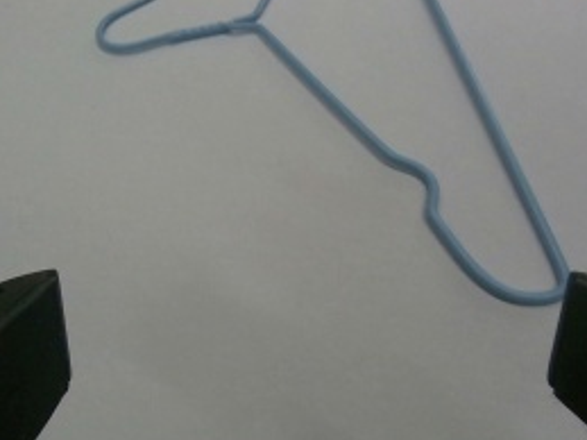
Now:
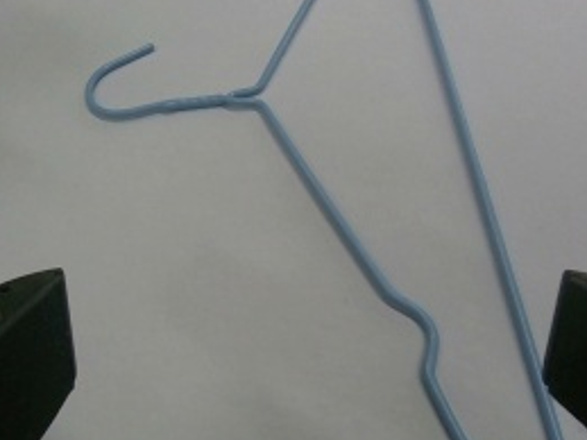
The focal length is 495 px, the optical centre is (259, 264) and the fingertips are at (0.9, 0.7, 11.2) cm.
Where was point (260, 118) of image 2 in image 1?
[260, 39]
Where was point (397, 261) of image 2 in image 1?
[395, 133]
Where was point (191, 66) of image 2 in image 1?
[192, 5]
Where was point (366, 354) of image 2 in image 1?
[373, 207]
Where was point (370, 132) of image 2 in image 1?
[361, 38]
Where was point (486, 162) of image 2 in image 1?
[468, 48]
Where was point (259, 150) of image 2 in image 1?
[261, 63]
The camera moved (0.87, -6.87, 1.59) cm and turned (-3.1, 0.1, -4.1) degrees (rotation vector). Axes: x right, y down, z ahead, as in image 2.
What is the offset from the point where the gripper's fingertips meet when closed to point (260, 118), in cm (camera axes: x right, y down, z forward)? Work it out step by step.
Same point in image 1: (260, 39)
Lens distortion: small
Without the rotation = (260, 39) rotated by (3.1, -0.1, 4.1) degrees = (277, 7)
Disparity in y = 7 - 118 = -111 px
Pixels from centre = 7 - 264 = -257 px
Depth = (focal length · move down - pixels from centre · move ahead) / disparity = (495 · (-6.87) - (-257) · 1.59) / (-111) = (-3400.65 - (-408.63)) / (-111) = -2992.02 / (-111) = 27.0 cm
Right of the camera = (x - centre x) · depth / focal length = (260 - 259) · 27.0 / 495 = 0.1 cm
Down from the camera = (y - centre y) · depth / focal length = (118 - 264) · 27.0 / 495 = -8.0 cm
Offset = (right, down, depth) - fingertips = (0.1, -8.0, 27.0) - (0.9, 0.7, 11.2) = (-0.8, -8.7, 15.8) cm
If I closed now, would that point be between the fingertips? no
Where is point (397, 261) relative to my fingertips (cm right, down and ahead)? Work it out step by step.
Same point in image 1: (395, 133)
Lens distortion: small
Without the rotation = (395, 133) rotated by (3.1, -0.1, 4.1) degrees = (406, 114)
Disparity in y = 114 - 261 = -147 px
Pixels from centre = 114 - 264 = -150 px
Depth = (focal length · move down - pixels from centre · move ahead) / disparity = (495 · (-6.87) - (-150) · 1.59) / (-147) = (-3400.65 - (-238.5)) / (-147) = -3162.15 / (-147) = 21.5 cm
Right of the camera = (x - centre x) · depth / focal length = (397 - 259) · 21.5 / 495 = 6.0 cm
Down from the camera = (y - centre y) · depth / focal length = (261 - 264) · 21.5 / 495 = -0.1 cm
Offset = (right, down, depth) - fingertips = (6.0, -0.1, 21.5) - (0.9, 0.7, 11.2) = (5.1, -0.8, 10.3) cm
If I closed now, would that point be between the fingertips? no
